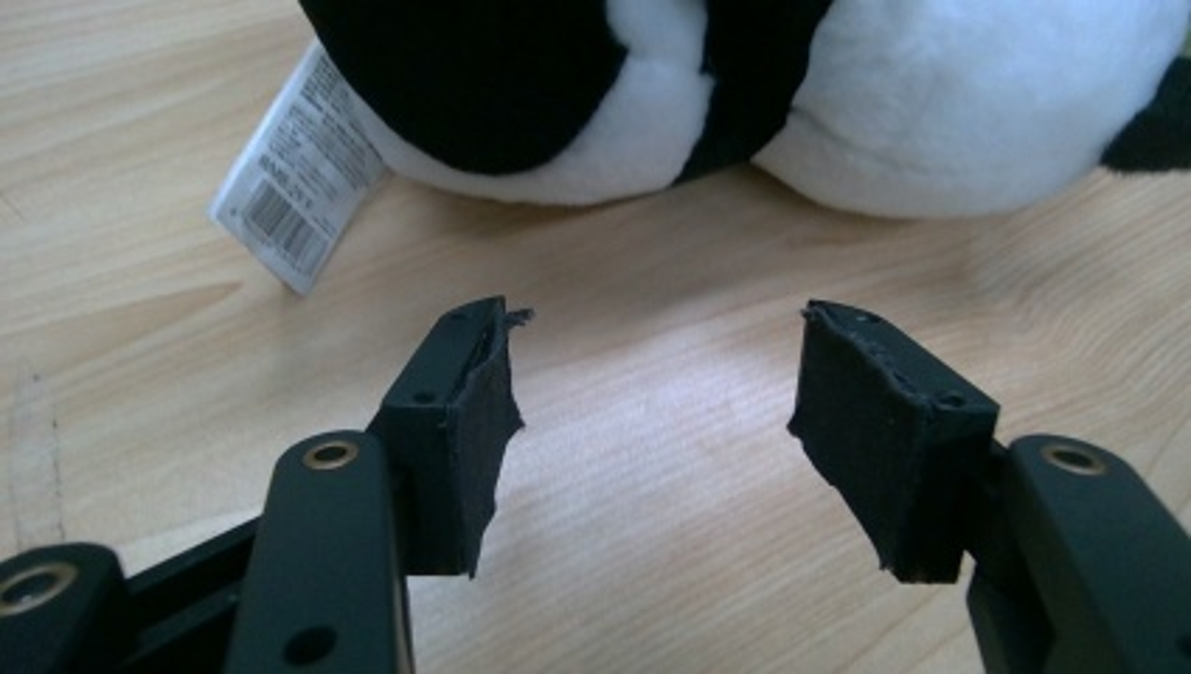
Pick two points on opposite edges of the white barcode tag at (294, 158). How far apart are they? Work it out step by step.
Physical size ≈ 3.5 cm
Edges: (256, 133), (360, 201)
Apparent size = √((360 - 256)² + (201 - 133)²) = 124 px
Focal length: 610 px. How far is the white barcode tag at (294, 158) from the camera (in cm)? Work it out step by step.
Distance = focal length · physical size / apparent size = 610 · 3.5 / 124 = 17.2 cm
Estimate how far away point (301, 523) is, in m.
0.060
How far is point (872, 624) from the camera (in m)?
0.139
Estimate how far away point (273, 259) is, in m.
0.155
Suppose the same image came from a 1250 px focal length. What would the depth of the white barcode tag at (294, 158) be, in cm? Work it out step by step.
Distance = focal length · physical size / apparent size = 1250 · 3.5 / 124 = 35.3 cm
